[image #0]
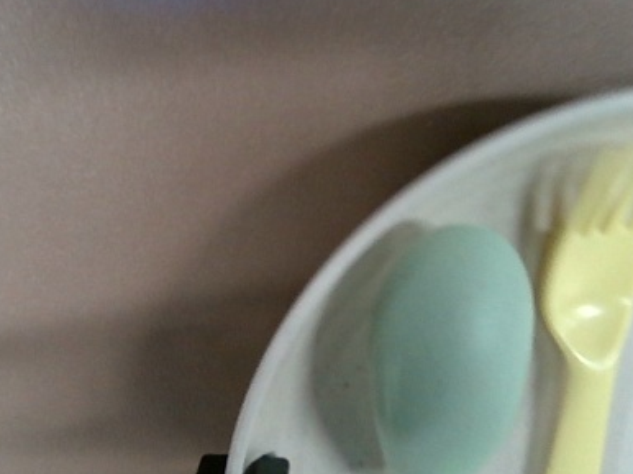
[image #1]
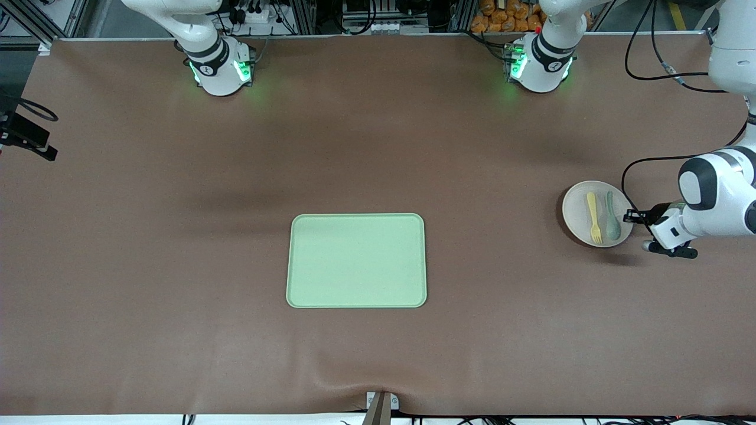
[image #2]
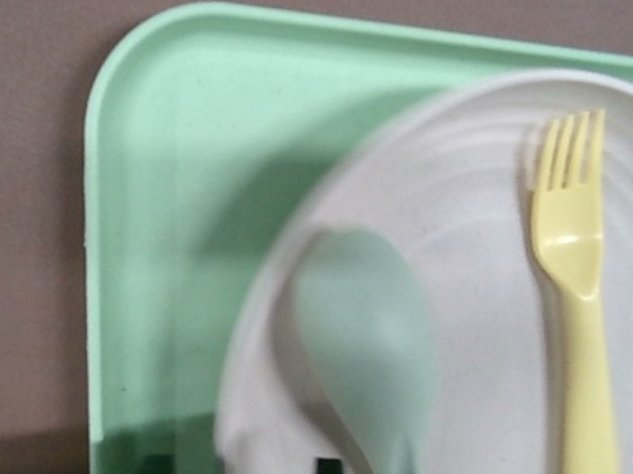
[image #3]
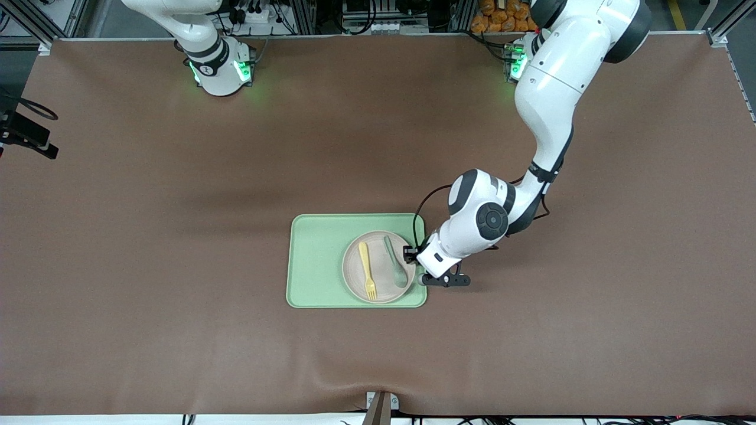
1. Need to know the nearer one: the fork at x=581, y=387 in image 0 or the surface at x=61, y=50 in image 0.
the surface at x=61, y=50 in image 0
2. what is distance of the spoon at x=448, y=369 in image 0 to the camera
roughly 14.3 centimeters
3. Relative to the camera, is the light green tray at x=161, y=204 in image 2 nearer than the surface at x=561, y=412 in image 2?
yep
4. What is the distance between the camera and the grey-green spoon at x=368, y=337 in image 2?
roughly 17.0 centimeters
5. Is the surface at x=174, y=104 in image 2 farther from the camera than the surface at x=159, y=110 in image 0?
yep
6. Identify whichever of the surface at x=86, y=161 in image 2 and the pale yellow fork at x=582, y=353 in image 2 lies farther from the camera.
the pale yellow fork at x=582, y=353 in image 2
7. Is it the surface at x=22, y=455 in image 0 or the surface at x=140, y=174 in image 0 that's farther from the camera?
the surface at x=22, y=455 in image 0
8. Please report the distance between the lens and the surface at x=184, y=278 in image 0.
roughly 15.0 centimeters
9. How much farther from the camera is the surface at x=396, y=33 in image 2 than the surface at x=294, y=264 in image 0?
3.1 centimeters
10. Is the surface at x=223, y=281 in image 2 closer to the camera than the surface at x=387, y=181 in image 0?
nope
